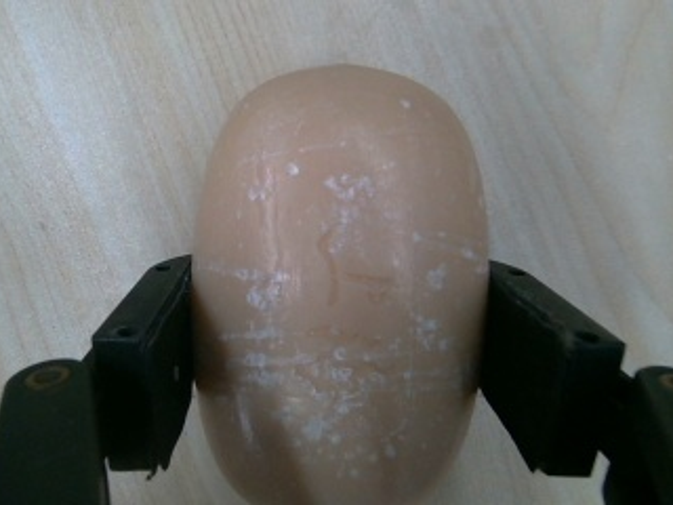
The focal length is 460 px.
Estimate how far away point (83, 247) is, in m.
0.11
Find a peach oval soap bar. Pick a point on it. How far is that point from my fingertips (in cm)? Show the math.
Where the fingertips would meet: pixel (323, 278), depth ≈ 11.2 cm
Peach oval soap bar: pixel (339, 264), depth ≈ 6.8 cm
Forward = object depth - fingertip depth = 6.8 - 11.2 = -4.4 cm
Right of the fingertips ≈ -0.1 cm
Down from the fingertips ≈ -0.5 cm
Straight-line distance = sqrt(forward^2 + right^2 + down^2) = sqrt((-4.4)^2 + (-0.1)^2 + (-0.5)^2) = 4.4 cm
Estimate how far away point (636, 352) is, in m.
0.12
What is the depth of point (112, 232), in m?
0.11
